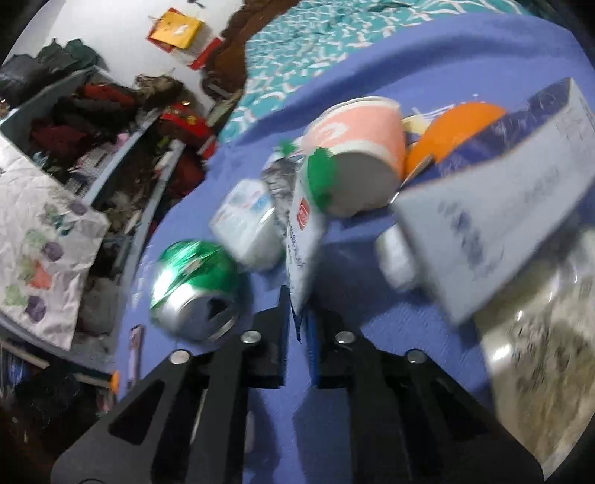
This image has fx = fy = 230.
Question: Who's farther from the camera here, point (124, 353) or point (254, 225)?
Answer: Point (124, 353) is the more distant one.

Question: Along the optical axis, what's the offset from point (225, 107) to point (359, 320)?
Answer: Looks like -1.393 metres.

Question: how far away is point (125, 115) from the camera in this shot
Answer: Its depth is about 1.097 metres.

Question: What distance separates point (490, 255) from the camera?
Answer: Its depth is about 0.048 metres.

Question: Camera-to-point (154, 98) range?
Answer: The depth is 1.293 metres.

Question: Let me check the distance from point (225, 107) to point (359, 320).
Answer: Looks like 1.860 metres.

